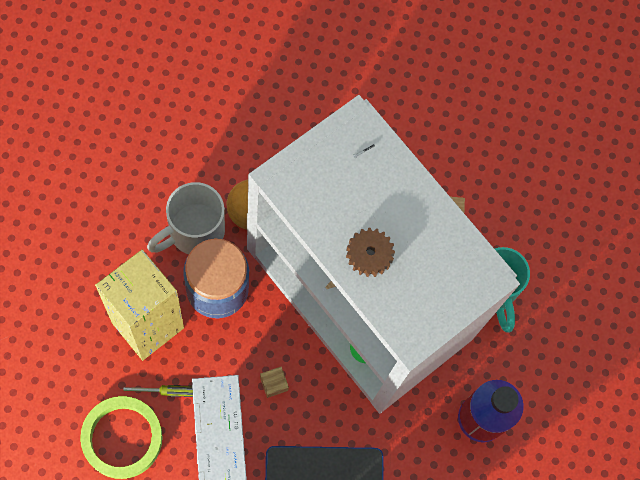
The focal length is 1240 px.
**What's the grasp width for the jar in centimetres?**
about 8cm

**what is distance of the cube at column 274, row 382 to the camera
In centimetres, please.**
about 156cm

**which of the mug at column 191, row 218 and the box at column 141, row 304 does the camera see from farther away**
the mug

